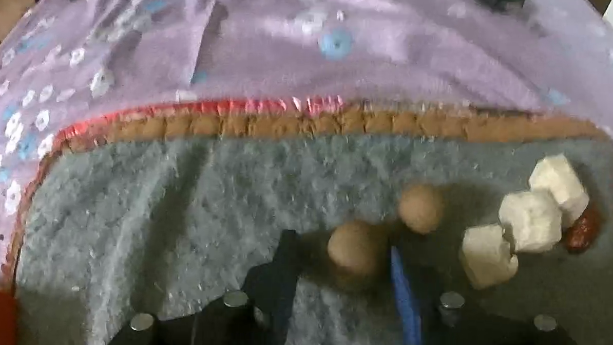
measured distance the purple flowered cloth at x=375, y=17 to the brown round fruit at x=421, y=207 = 14.2 cm
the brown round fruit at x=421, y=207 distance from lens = 11.9 cm
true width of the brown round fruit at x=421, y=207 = 1.8 cm
